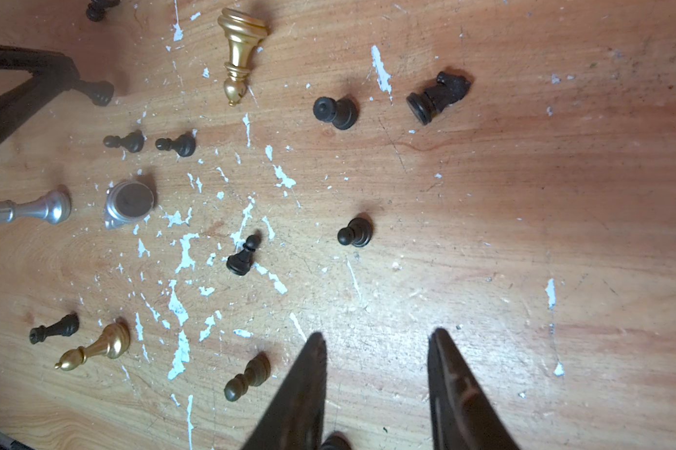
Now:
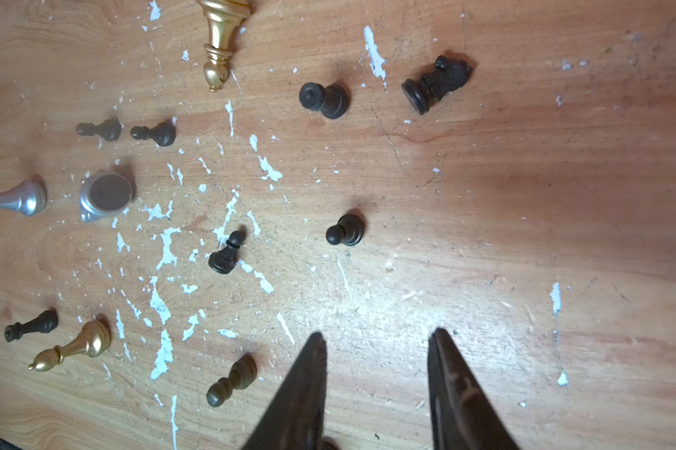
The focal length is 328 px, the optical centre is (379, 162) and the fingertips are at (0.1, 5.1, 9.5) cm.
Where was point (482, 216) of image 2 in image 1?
[481, 217]
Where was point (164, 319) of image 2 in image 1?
[182, 320]
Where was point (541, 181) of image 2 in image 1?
[535, 185]
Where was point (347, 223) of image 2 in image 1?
[356, 225]
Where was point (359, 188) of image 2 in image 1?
[367, 194]
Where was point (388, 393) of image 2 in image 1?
[395, 387]
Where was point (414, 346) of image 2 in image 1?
[419, 341]
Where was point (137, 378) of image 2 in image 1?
[155, 379]
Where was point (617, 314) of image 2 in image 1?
[608, 307]
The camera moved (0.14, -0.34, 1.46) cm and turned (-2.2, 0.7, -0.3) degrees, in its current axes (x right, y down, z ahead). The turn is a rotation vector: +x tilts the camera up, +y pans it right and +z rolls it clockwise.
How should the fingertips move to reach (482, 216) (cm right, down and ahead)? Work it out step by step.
Match in image 1: (481, 217)
Lens distortion: small, but non-square pixels can throw off triangulation
Depth ≈ 15.7 cm
Right of the camera ≈ 4.9 cm
Down from the camera ≈ 2.4 cm
Offset = (right, down, depth) - fingertips = (4.9, 2.4, 15.7) - (0.1, 5.1, 9.5) = (4.8, -2.7, 6.2) cm
Between the fingers? no
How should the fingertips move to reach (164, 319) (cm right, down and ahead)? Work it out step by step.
Match in image 1: (182, 320)
Lens distortion: small
Corrected for the turn = (182, 320) rotated by (2.2, -0.7, 0.3) degrees = (179, 305)
Shift in x = 179 - 164 = 15 px
Pixels from centre = 179 - 379 = -200 px
Depth = (focal length × move right - pixels from centre × move ahead) / shift = (328 × 0.14 - (-200) × 1.46) / 15 = (45.92 - (-292)) / 15 = 337.92 / 15 = 22.5 cm
Right of the camera ≈ -14.8 cm
Down from the camera ≈ 10.0 cm
Offset = (right, down, depth) - fingertips = (-14.8, 10.0, 22.5) - (0.1, 5.1, 9.5) = (-14.9, 4.9, 13.0) cm
Between the fingers? no
